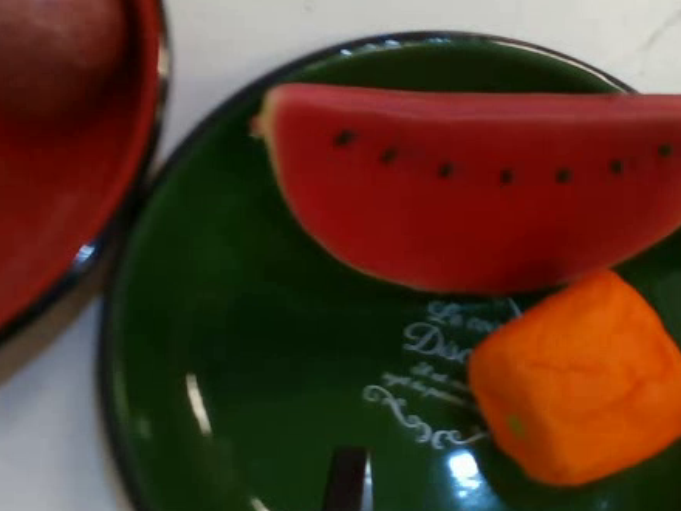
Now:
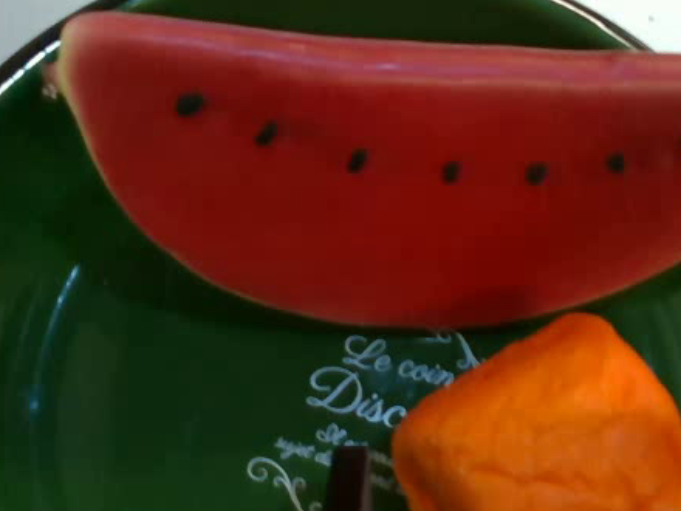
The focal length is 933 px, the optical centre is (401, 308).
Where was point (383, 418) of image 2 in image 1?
[457, 357]
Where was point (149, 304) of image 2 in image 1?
[294, 281]
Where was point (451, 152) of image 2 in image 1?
[506, 162]
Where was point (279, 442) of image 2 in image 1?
[385, 374]
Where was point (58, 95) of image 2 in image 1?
[259, 137]
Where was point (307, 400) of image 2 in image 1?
[403, 346]
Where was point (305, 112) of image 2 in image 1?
[415, 138]
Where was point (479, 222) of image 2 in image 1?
[525, 210]
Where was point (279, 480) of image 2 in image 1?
[386, 400]
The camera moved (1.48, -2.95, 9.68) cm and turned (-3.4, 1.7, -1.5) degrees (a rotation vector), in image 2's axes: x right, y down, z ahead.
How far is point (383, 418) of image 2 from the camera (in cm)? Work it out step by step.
Match in image 1: (457, 357)
Lens distortion: small
Without the rotation = (457, 357) rotated by (3.4, -1.7, 1.5) degrees = (429, 303)
Parallax in y = 303 − 418 = -115 px
Pixels from centre = 303 − 308 = -5 px
Depth = (focal length × move down − pixels from centre × move ahead) ÷ parallax = (933 × (-2.95) − (-5) × 9.68) ÷ (-115) = (-2752.35 − (-48.4)) ÷ (-115) = -2703.95 ÷ (-115) = 23.5 cm
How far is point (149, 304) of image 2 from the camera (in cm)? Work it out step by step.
Match in image 1: (294, 281)
Lens distortion: small
Without the rotation = (294, 281) rotated by (3.4, -1.7, 1.5) degrees = (267, 222)
Parallax in x = 267 − 149 = 118 px
Pixels from centre = 267 − 401 = -134 px
Depth = (focal length × move right − pixels from centre × move ahead) ÷ parallax = (933 × 1.48 − (-134) × 9.68) ÷ 118 = (1380.84 − (-1297.12)) ÷ 118 = 2677.96 ÷ 118 = 22.7 cm
